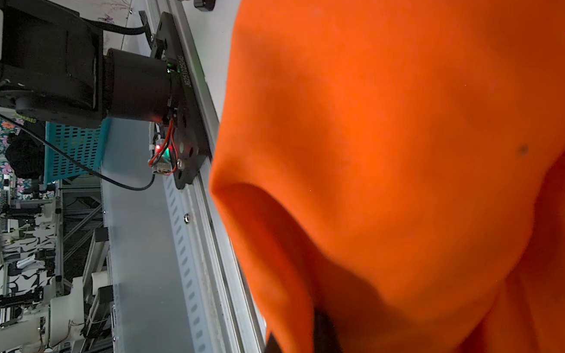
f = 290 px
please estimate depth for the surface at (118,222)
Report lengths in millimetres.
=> 574
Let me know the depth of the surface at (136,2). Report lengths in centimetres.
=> 49.2
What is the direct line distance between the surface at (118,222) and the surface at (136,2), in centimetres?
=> 37.1
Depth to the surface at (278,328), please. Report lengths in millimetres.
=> 72
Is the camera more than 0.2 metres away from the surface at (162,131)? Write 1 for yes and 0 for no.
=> 1
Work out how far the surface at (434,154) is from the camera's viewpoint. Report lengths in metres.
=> 0.057
